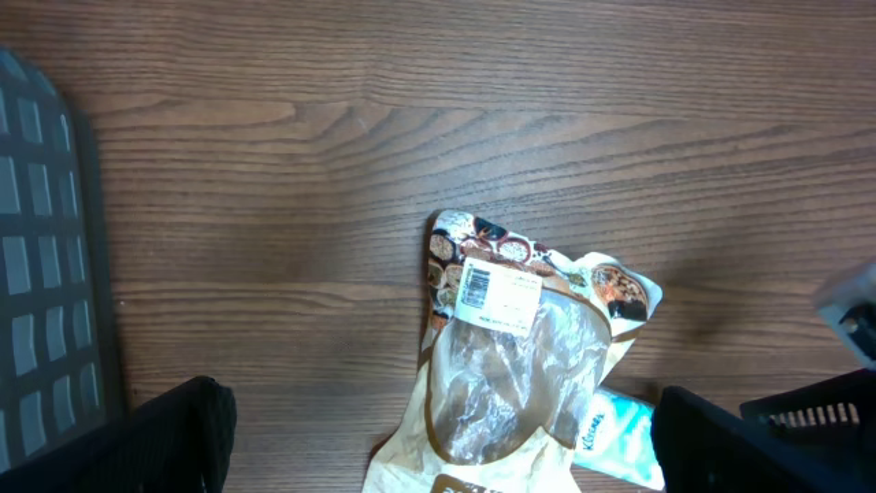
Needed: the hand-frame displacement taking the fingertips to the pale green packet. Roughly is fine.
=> Right 121 mm, down 184 mm, forward 143 mm
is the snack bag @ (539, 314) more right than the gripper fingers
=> Yes
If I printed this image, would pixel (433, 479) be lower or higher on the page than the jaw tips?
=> Lower
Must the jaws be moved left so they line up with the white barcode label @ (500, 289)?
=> No
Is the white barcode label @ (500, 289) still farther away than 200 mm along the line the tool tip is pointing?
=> No
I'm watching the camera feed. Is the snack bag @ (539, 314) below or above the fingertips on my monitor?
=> Above
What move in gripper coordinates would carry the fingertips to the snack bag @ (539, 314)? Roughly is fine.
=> Right 61 mm, down 83 mm, forward 155 mm
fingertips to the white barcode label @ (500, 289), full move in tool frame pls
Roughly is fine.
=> Right 36 mm, down 69 mm, forward 161 mm
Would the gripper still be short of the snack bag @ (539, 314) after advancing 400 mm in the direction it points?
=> No
